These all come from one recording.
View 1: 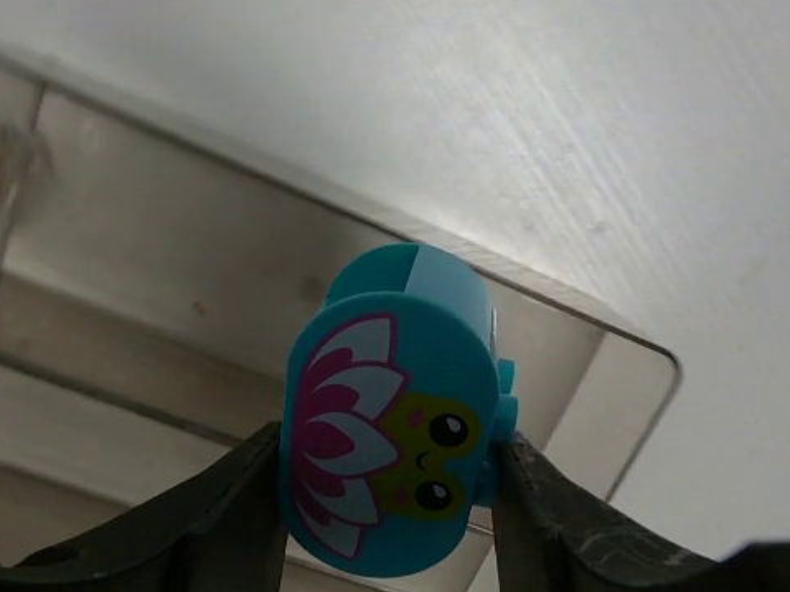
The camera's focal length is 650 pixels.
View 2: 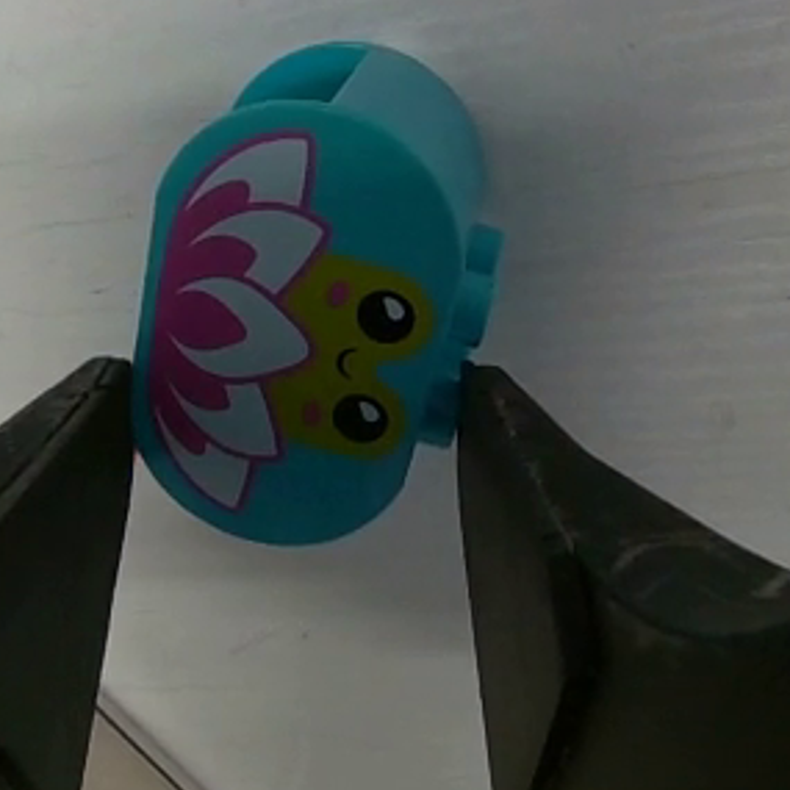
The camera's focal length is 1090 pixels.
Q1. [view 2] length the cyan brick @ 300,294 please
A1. About 69 mm, I think.

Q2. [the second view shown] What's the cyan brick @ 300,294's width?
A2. It's about 43 mm across.

